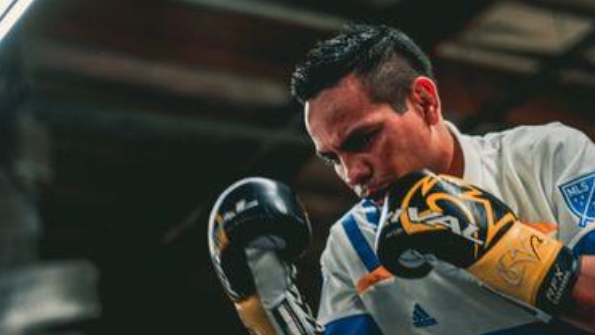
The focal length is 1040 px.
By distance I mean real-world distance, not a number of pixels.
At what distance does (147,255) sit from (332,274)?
5936 mm

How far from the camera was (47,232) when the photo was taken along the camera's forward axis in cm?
771

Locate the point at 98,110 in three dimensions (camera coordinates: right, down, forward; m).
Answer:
(-1.14, -0.33, 5.95)

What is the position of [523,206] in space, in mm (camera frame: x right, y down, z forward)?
(403, 71, 1865)

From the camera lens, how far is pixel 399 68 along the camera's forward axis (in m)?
1.99

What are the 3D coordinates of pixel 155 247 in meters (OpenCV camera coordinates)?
(-1.08, 0.60, 7.86)

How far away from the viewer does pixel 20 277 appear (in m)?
4.38

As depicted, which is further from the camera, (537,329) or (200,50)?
(200,50)

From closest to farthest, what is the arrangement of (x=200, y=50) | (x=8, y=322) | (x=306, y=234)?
(x=306, y=234), (x=8, y=322), (x=200, y=50)

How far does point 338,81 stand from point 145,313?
7405mm

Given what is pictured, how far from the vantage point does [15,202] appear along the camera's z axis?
4.67 m

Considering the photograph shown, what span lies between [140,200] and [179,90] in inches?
59.2

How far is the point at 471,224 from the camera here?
1628 mm

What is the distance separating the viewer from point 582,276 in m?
1.61

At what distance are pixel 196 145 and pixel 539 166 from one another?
4.96 m

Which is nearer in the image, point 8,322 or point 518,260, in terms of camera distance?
point 518,260

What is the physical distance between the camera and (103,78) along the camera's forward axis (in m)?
5.92

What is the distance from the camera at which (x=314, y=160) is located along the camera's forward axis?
23.1 ft

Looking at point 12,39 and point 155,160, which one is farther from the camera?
point 155,160

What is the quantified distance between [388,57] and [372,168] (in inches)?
9.6

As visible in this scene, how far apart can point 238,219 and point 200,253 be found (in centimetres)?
616

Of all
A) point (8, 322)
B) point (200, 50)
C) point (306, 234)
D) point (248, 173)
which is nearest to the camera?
point (306, 234)

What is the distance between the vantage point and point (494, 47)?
6241mm
